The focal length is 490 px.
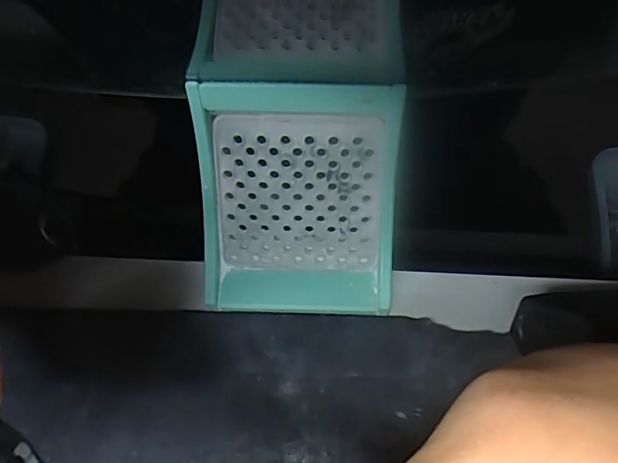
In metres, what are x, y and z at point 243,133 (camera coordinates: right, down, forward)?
(-0.024, -0.037, 0.183)

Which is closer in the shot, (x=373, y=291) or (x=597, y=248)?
(x=373, y=291)

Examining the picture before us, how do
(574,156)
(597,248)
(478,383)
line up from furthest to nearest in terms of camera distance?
(574,156) → (597,248) → (478,383)

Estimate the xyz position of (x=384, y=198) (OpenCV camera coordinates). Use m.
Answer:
(0.029, -0.013, 0.189)

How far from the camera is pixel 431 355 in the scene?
0.630ft

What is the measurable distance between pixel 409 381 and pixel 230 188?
102mm

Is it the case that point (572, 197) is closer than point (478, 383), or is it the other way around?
point (478, 383)

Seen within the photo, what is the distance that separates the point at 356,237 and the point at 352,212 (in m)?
0.011

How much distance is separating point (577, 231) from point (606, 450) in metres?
0.497

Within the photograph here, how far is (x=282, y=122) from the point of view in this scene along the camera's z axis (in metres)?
0.181

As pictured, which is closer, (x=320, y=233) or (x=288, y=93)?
(x=288, y=93)

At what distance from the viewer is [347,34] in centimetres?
18.4

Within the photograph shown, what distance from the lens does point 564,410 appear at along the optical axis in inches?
3.34

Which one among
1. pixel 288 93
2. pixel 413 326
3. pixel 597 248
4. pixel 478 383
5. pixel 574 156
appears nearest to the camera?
pixel 478 383

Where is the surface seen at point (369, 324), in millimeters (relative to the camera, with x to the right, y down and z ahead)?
(24, 37, 198)

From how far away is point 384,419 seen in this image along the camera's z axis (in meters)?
0.182

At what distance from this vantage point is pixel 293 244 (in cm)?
20.1

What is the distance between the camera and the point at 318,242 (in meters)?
0.200

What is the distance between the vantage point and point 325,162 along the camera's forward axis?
18.7 cm

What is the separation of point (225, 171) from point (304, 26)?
0.062 meters

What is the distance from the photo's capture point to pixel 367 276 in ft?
0.663

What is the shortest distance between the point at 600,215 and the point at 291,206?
0.701 feet

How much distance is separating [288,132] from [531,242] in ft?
1.410
